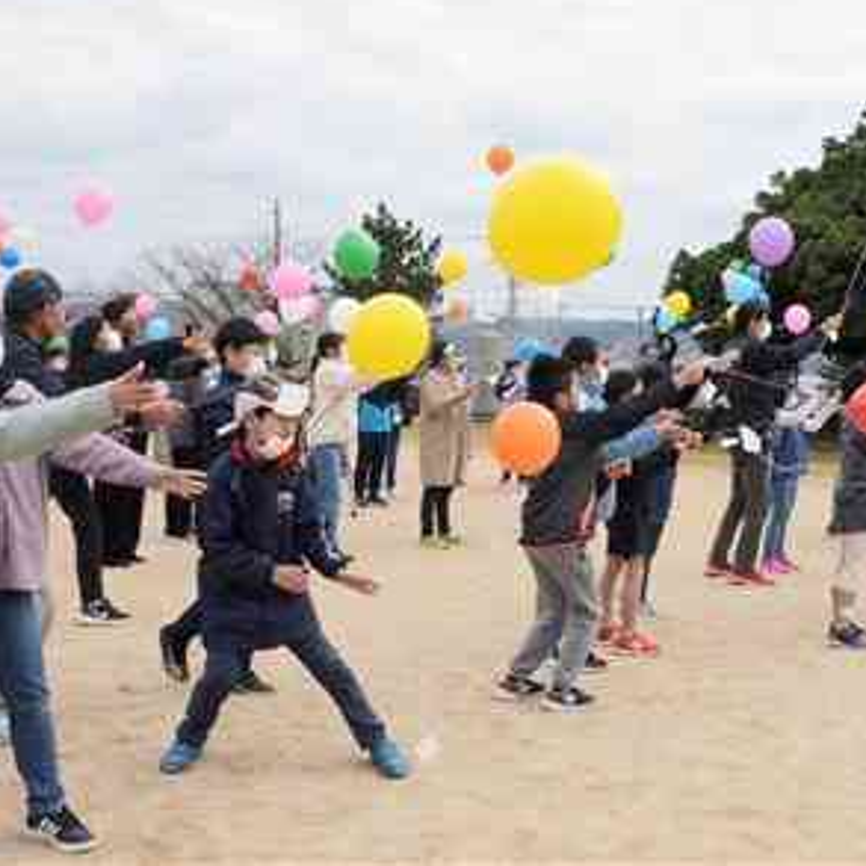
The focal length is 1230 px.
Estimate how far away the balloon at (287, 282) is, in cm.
812.5
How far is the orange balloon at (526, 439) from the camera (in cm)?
491.0
